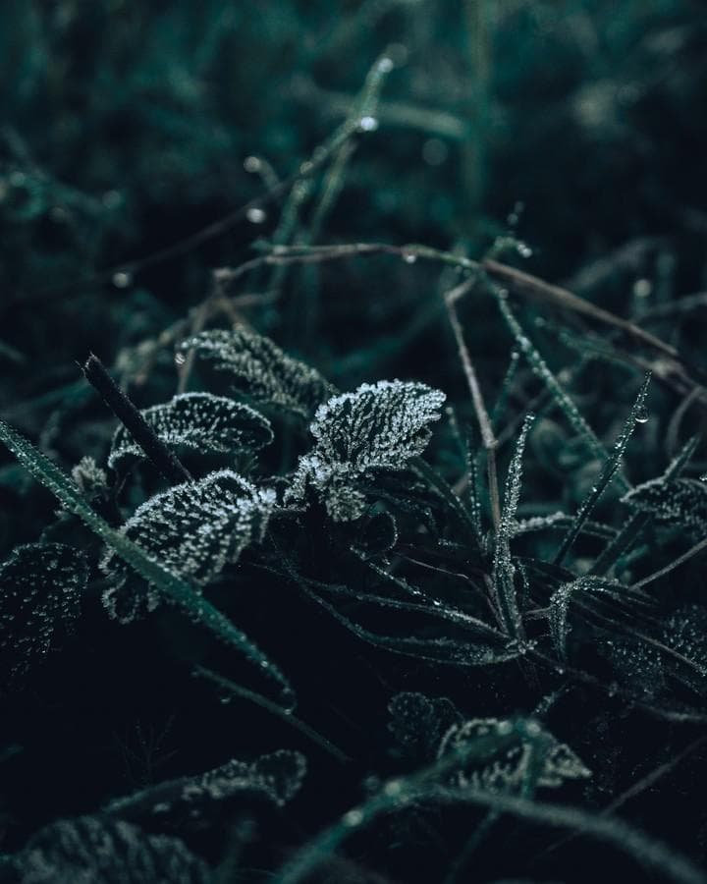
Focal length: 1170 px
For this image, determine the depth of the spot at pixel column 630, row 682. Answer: 216 mm.
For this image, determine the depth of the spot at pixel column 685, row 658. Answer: 219 mm.
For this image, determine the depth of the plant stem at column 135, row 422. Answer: 220 mm.
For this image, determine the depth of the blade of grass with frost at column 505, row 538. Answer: 219 mm.
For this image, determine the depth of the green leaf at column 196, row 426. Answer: 226 mm.
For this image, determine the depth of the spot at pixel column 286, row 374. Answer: 243 mm.
